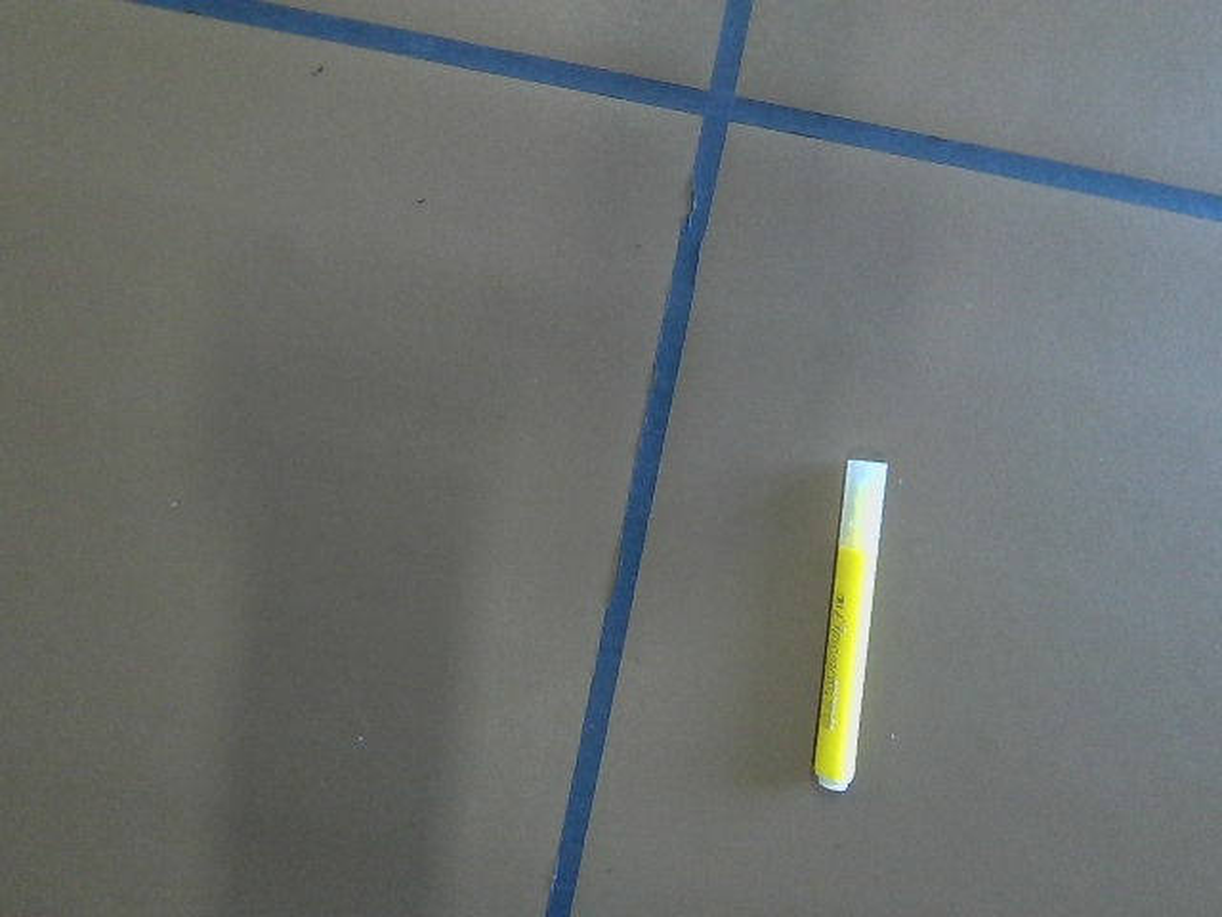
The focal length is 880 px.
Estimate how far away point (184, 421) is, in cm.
35.4
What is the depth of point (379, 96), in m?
0.350
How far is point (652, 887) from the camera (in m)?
0.364
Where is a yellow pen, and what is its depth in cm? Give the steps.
Position in the image: (863, 476)
Edge pixels: (831, 789), (866, 461)
Size in pixels = sqrt((866 - 831)^2 + (789 - 461)^2) = 330 px
Physical size ≈ 13.3 cm
Depth = focal length * physical size / size in pixels = 880 * 13.3 / 330 = 35.5 cm
